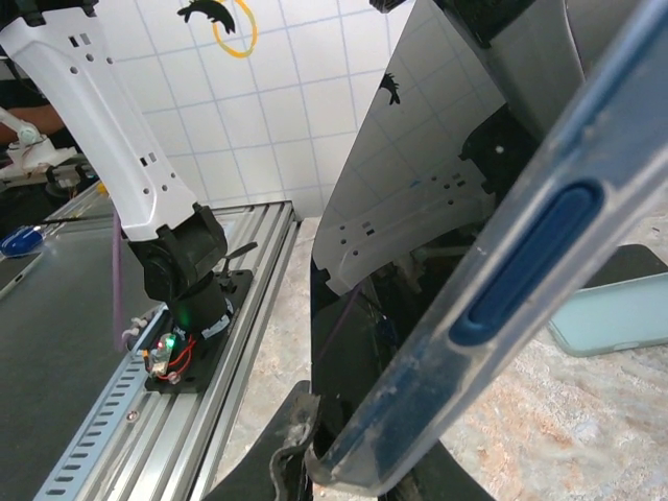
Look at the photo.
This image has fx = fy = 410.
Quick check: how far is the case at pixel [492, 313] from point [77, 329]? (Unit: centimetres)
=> 61.8 centimetres
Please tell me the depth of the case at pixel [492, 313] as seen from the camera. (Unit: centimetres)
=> 4.8 centimetres
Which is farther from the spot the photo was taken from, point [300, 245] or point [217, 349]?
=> Point [300, 245]
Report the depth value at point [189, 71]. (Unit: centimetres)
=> 63.5 centimetres
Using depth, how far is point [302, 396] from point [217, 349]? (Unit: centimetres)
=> 40.0 centimetres
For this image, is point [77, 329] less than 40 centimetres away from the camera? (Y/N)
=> N
